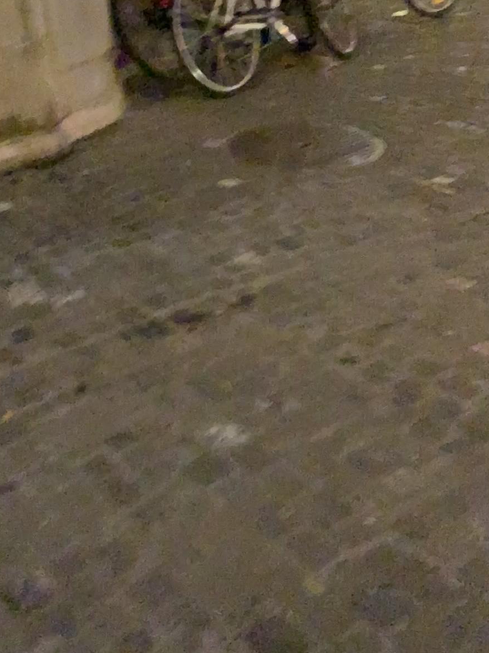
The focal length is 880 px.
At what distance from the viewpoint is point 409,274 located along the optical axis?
2.90 metres

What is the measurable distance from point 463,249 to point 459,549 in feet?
4.96

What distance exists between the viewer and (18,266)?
2935 mm

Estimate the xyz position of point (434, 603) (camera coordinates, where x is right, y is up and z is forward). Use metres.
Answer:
(0.35, -0.50, 1.64)

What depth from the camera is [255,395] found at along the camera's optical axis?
2.28m

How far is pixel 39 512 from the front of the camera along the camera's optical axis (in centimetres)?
189

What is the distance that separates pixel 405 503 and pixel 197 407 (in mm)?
593

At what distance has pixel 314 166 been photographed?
3820 mm

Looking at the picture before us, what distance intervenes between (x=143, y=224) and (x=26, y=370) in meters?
1.01

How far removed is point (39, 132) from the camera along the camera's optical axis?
3835 mm

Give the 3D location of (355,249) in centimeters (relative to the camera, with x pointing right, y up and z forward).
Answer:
(38, 27, 308)

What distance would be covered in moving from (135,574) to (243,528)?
0.81 ft

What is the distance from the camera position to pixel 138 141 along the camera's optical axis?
402 cm

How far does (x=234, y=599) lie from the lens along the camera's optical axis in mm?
1661

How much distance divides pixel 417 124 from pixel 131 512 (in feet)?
9.89

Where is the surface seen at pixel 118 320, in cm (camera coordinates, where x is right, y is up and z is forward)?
(-38, 2, 264)

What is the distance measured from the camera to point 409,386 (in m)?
2.30
